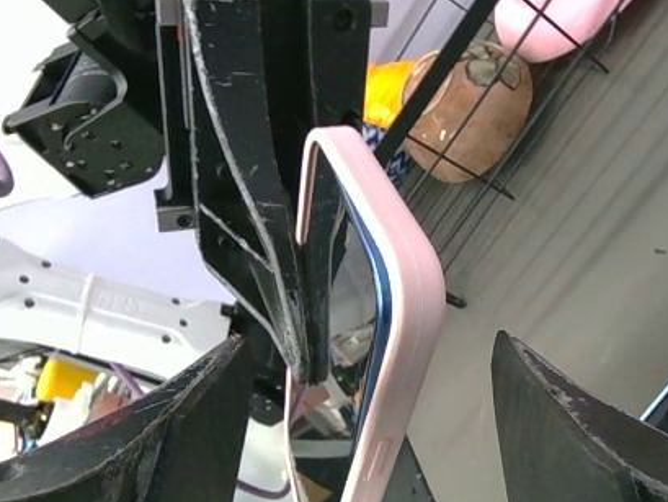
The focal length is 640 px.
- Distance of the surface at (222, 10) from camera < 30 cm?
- Yes.
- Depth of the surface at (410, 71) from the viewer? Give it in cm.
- Around 58.3 cm.
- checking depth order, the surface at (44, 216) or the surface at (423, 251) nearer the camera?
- The surface at (423, 251).
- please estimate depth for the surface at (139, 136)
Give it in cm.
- Around 32.2 cm.
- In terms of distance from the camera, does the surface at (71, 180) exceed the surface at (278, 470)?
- No.
